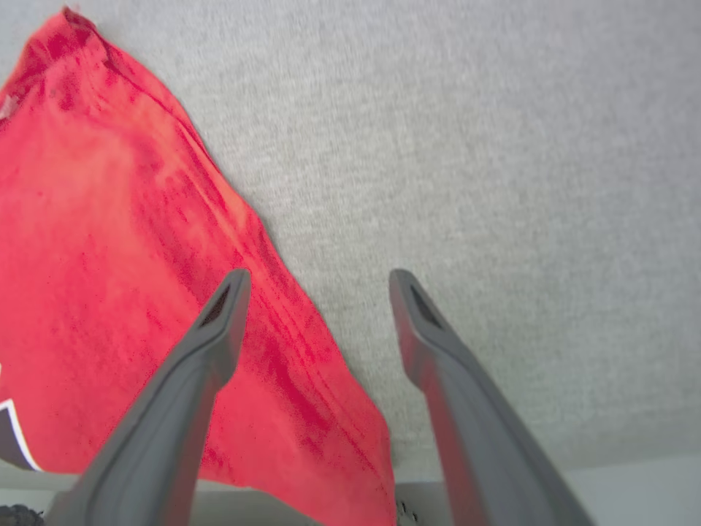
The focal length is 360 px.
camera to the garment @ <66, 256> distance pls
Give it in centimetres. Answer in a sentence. It's 16.6 cm away.
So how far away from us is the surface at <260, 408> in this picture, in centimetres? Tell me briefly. Roughly 15.0 cm from the viewpoint.
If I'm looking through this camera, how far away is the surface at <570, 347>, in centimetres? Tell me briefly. Somewhere near 15.0 cm.
